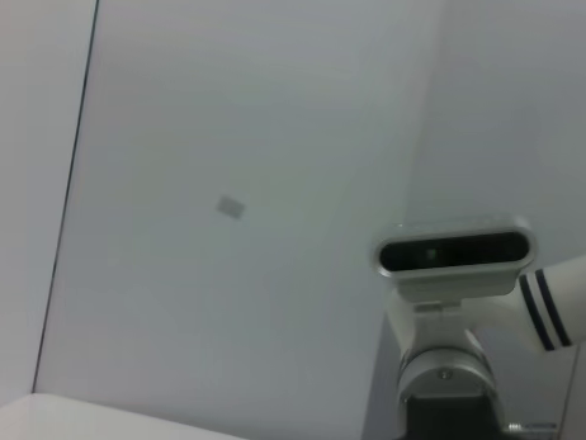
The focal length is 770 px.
**how far past pixel (31, 76) is pixel (563, 192), depth-wise
Answer in centimeters. Just the number.**
10.8

**Estimate the true distance between pixel (31, 76) and pixel (89, 1). Answer in centimeters. Just the number.**
12.7

**How far is it from pixel (220, 280) over to pixel (41, 137)? Answer in centimeters. Just the number.**
23.4

**Where along the depth axis is pixel (220, 280), counting from the camera? Answer in centimeters. Just the number.**
82.1

**I'm wondering how far pixel (388, 128) is from pixel (459, 9). Answer in centimeters. Just the number.**
13.6

